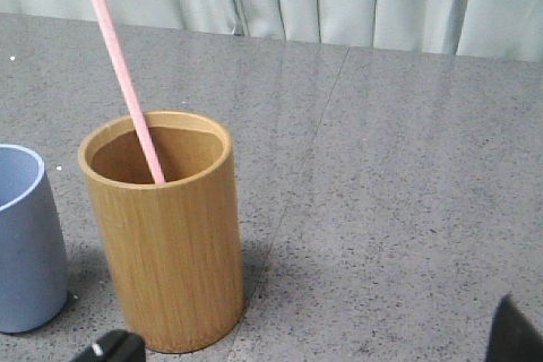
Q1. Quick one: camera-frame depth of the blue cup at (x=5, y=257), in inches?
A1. 12.5 in.

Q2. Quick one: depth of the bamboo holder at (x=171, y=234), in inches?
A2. 11.7 in.

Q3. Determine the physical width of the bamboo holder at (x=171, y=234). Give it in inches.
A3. I'd estimate 3.0 in.

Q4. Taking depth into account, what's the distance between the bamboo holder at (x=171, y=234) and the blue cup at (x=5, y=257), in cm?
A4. Best guess: 10.1 cm.

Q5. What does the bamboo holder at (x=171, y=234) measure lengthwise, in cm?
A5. around 14.9 cm

